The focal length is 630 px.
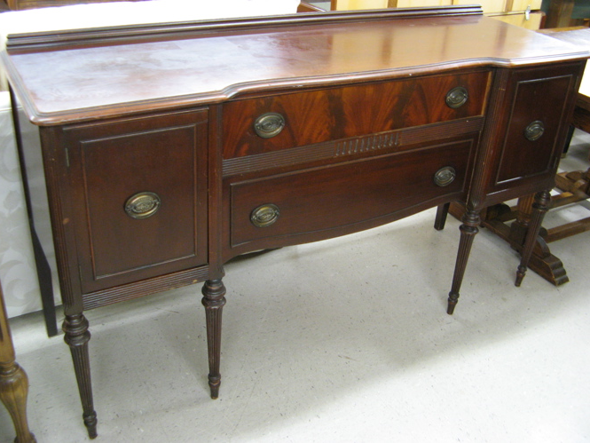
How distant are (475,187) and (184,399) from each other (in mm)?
1076

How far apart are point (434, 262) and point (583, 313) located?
22.0 inches

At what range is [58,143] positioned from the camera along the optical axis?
122 cm

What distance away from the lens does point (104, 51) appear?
1549 mm

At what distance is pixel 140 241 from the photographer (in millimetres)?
1431

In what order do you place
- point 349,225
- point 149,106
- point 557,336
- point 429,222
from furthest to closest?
point 429,222 → point 557,336 → point 349,225 → point 149,106

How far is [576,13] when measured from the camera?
3759 millimetres

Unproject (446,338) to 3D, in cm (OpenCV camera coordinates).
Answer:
(51, 39, 209)

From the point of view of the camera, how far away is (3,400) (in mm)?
1453

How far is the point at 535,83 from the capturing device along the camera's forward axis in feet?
5.93

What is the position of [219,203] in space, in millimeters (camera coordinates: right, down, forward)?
(-179, -42, 1485)

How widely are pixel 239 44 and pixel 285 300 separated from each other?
3.05ft

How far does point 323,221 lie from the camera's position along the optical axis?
1690 mm

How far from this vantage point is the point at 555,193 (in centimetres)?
290

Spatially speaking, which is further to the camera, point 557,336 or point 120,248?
point 557,336

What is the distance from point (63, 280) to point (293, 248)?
1228 millimetres

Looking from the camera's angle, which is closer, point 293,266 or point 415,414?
point 415,414

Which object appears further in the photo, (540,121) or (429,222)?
(429,222)

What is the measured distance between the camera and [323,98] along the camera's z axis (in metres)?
1.49

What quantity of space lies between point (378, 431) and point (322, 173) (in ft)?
2.43

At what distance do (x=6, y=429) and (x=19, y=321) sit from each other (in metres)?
0.45

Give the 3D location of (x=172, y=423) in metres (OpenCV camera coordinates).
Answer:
(-0.34, 0.56, 1.73)

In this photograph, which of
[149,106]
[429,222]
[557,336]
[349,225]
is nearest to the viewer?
[149,106]
